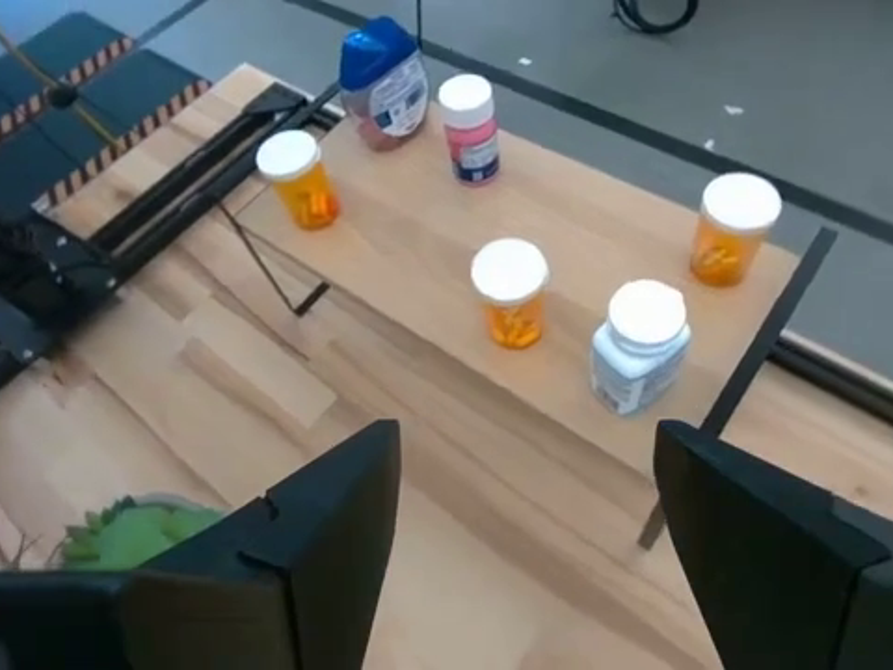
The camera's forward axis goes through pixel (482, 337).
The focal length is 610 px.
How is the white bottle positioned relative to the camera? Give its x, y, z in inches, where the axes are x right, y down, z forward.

[3.4, -0.1, 12.2]

